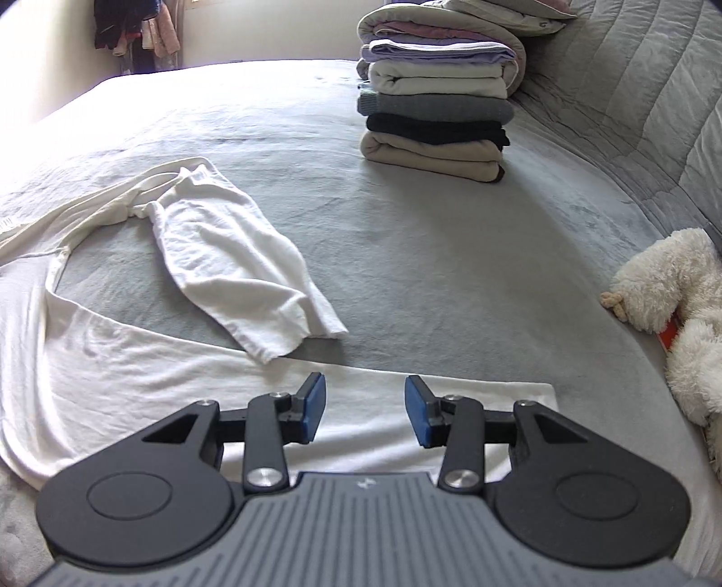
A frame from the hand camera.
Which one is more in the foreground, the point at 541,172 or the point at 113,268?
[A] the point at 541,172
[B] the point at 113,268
B

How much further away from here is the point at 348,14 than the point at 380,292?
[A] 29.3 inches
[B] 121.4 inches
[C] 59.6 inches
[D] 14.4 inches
C

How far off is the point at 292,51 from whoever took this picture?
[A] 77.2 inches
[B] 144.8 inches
A

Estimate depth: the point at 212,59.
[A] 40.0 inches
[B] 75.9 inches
B

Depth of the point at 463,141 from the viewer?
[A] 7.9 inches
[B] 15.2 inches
B

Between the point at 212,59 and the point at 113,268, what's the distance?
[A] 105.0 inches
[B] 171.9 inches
A

